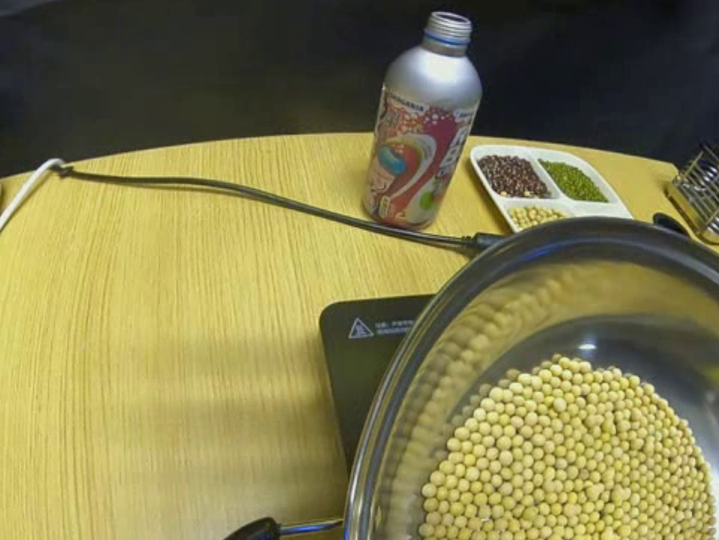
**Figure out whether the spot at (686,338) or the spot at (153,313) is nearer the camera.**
the spot at (686,338)

